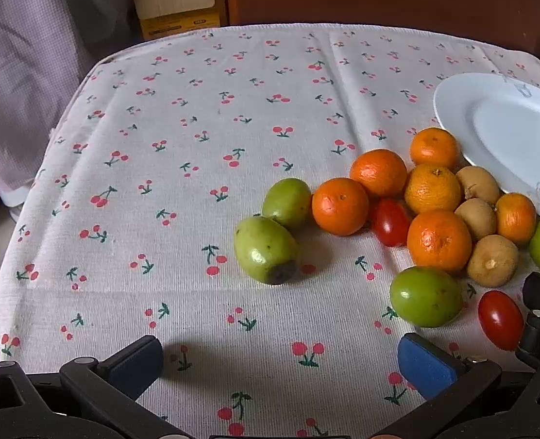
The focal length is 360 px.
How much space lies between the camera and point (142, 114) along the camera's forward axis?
26.7 cm

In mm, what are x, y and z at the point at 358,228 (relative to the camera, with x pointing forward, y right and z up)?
(181, 45, -4)

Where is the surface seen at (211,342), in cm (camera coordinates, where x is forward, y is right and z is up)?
(15.1, -2.6, -5.3)

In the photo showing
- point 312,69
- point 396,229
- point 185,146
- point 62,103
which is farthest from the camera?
point 62,103

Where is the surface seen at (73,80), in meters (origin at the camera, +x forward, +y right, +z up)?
(0.440, -0.283, 0.206)

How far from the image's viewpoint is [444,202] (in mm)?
171

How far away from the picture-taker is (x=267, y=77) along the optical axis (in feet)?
0.973

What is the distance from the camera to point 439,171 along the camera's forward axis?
6.95 inches

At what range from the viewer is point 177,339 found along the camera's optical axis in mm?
152

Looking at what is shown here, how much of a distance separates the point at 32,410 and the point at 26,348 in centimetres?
11.3

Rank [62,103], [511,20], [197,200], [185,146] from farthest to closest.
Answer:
1. [62,103]
2. [511,20]
3. [185,146]
4. [197,200]

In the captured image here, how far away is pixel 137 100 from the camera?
0.283m

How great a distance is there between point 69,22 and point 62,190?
326 millimetres

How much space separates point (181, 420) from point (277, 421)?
0.129 ft

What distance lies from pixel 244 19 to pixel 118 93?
17.1 cm

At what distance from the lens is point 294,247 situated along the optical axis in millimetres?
160

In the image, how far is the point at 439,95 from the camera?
260mm

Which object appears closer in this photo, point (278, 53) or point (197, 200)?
point (197, 200)

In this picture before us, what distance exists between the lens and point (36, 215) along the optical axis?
203 mm

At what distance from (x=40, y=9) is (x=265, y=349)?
0.500m

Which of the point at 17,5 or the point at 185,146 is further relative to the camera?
the point at 17,5

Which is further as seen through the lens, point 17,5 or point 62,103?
point 62,103

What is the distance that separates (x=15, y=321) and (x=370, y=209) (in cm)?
19.9
